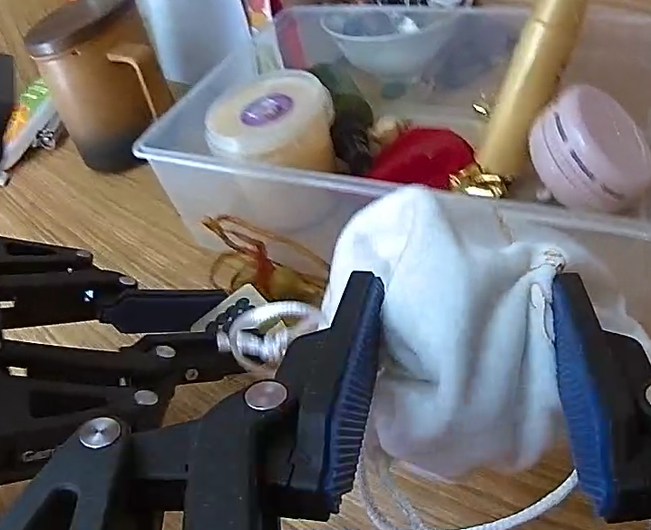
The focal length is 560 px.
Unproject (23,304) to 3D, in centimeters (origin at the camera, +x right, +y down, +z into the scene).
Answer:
(-11.6, 2.0, 19.2)

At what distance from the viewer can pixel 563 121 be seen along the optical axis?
0.722ft

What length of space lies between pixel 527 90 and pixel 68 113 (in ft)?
1.02

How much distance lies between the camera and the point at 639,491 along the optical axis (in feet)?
0.21

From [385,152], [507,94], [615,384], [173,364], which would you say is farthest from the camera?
[385,152]

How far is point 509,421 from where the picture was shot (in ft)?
0.40

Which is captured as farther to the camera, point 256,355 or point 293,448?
point 256,355

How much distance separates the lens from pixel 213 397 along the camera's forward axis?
253 millimetres

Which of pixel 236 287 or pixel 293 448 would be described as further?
pixel 236 287

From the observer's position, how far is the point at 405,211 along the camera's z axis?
0.12m

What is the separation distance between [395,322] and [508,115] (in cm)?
17.8

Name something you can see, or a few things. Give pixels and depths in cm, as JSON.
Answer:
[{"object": "brown lidded mug", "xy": [97, 84], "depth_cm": 34.4}]

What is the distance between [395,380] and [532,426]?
0.116 feet

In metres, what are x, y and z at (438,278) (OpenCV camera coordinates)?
(0.023, 0.003, 0.112)

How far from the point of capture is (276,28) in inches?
13.43

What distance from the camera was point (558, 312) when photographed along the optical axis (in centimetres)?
10.3

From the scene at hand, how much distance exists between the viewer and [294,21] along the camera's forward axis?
0.35 meters
